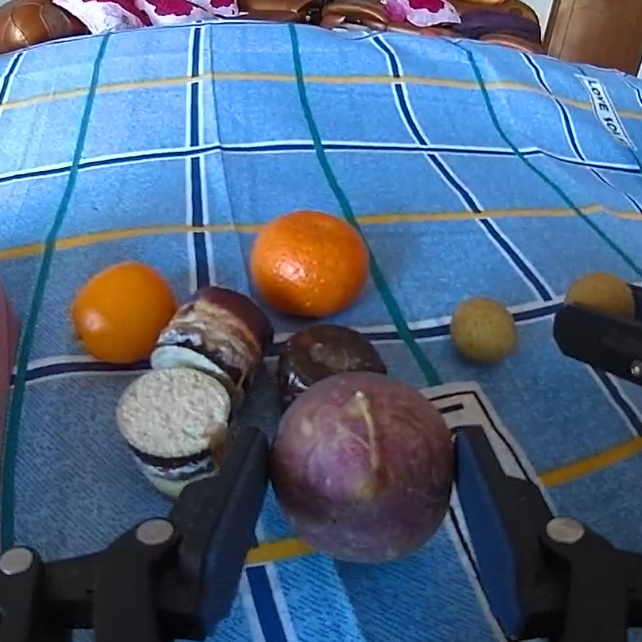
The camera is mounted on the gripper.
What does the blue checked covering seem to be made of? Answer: It seems to be made of woven fabric.
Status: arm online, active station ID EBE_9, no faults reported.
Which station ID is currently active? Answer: EBE_9
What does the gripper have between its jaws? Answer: A round purple fruit
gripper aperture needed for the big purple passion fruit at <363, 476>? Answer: Roughly 43 mm.
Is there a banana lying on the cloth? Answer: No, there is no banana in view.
